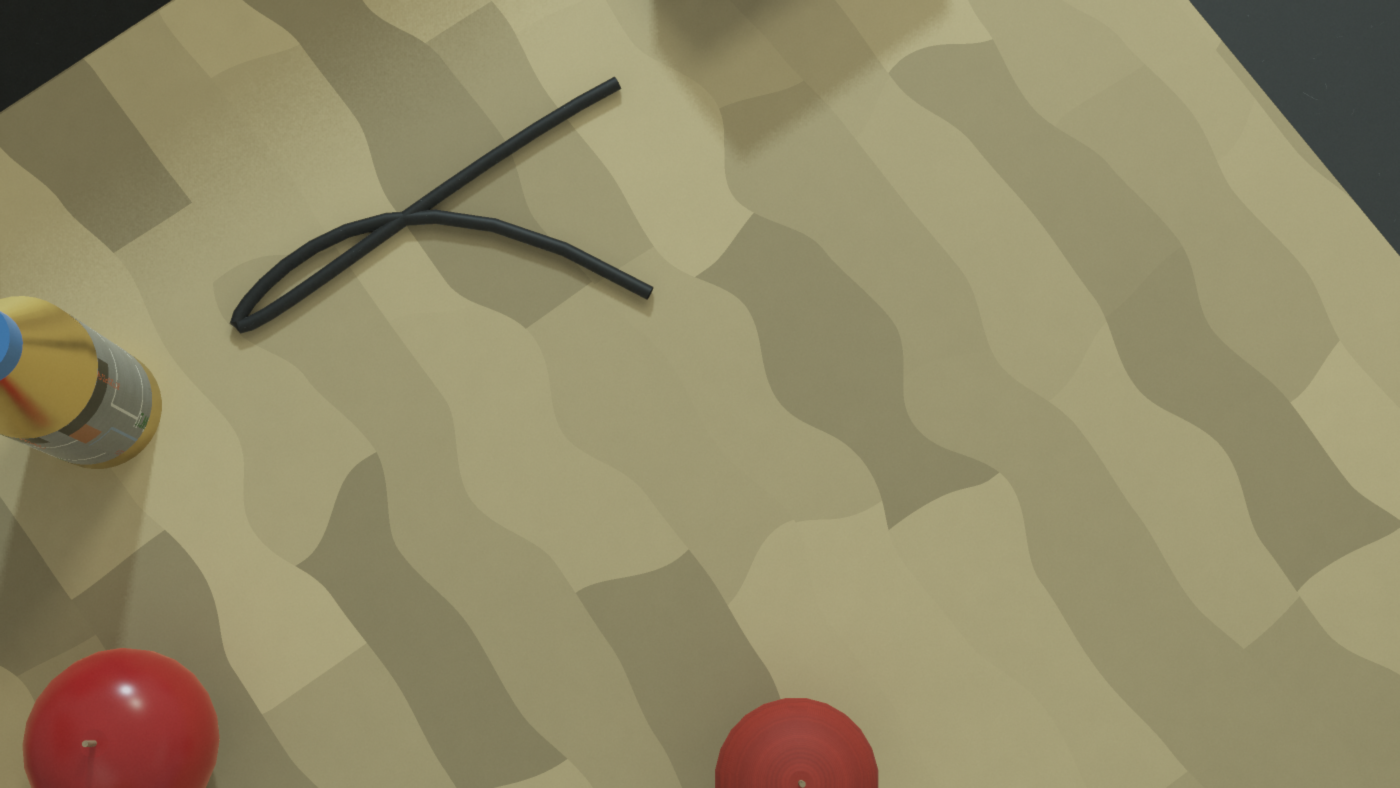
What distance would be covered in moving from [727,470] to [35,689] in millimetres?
327

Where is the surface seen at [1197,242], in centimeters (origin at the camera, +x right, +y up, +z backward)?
(23.5, 7.2, -81.7)

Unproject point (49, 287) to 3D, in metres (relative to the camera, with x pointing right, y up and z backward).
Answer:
(-0.305, 0.050, -0.810)

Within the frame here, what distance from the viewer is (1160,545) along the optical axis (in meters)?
0.790

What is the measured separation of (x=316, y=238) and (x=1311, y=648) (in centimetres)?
49.5

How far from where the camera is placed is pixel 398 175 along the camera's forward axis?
82.1cm

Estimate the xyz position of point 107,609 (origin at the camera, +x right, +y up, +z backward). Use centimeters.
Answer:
(-26.9, -9.8, -78.3)

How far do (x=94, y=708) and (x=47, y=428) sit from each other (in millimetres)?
116

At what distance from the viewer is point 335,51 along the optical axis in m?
0.833

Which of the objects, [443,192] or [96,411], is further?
[443,192]

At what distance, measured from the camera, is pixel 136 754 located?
0.702 m

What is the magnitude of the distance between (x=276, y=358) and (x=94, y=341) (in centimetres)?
10.2

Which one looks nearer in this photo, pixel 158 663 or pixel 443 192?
pixel 158 663

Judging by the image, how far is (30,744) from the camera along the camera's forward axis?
2.331 ft

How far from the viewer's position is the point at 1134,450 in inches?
31.43

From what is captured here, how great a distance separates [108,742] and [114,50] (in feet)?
1.105

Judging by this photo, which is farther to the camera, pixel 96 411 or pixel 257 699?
pixel 257 699

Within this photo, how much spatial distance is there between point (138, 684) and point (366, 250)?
0.223 m

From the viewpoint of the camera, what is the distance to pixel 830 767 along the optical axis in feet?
2.329

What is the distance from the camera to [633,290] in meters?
0.806

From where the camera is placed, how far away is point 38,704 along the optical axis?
0.716 m
